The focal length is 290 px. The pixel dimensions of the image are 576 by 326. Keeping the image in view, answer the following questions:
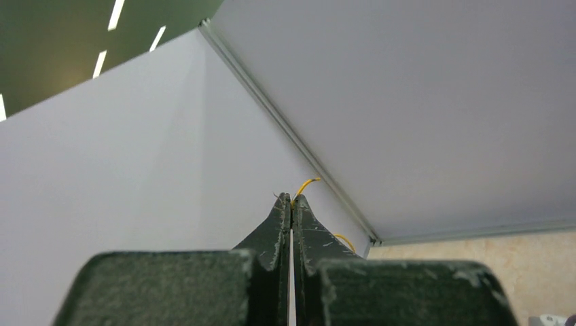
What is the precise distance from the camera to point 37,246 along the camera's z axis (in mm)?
515

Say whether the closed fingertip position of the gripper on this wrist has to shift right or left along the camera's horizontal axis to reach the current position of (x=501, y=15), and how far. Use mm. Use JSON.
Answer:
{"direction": "right", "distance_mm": 400}

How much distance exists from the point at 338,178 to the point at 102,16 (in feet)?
10.229

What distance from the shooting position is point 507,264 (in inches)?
27.62

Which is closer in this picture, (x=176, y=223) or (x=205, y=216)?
(x=176, y=223)

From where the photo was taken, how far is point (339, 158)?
3.217 ft

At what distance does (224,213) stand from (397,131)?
52.2 cm

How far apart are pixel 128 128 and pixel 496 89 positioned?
0.831m

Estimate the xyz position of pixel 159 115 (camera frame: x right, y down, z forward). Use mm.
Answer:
(-334, -119, 734)

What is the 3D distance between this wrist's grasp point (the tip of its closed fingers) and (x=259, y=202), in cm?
71.9

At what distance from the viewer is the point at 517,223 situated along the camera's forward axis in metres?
0.793

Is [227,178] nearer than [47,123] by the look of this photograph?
No

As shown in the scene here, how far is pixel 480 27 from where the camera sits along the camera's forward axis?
584 mm

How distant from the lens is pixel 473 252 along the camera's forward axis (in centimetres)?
78.4

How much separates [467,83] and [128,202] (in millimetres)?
796

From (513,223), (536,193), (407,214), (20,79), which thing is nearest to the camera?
(536,193)

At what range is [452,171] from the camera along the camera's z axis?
2.646ft

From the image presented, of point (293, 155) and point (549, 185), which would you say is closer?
point (549, 185)

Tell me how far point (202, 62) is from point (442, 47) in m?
0.641

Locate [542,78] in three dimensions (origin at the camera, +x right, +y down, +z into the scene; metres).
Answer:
(0.503, -0.171, 0.584)

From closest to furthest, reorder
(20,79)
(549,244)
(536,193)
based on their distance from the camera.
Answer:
1. (549,244)
2. (536,193)
3. (20,79)

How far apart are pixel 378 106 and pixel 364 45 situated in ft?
0.550

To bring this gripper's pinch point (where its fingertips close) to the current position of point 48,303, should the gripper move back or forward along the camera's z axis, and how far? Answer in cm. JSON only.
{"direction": "forward", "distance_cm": 35.6}

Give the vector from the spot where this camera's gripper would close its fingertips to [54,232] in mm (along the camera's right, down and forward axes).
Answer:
(-440, 109, 387)

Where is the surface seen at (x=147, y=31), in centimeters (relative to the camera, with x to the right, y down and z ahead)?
(-159.5, -143.9, 318.2)

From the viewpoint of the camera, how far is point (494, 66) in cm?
61.2

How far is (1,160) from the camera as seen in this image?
1.699ft
